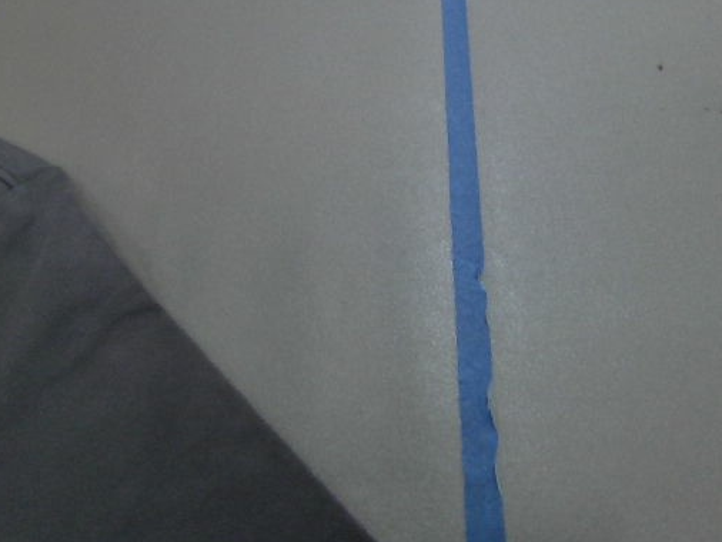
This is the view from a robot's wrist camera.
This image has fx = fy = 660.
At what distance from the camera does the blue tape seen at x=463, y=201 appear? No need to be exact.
22 centimetres.

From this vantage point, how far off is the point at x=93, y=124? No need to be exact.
25 centimetres.

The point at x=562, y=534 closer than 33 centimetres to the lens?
Yes.

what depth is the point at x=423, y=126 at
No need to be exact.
24 centimetres.

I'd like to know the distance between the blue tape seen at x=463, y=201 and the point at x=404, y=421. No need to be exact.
8 centimetres.

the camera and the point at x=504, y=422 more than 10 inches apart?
No.

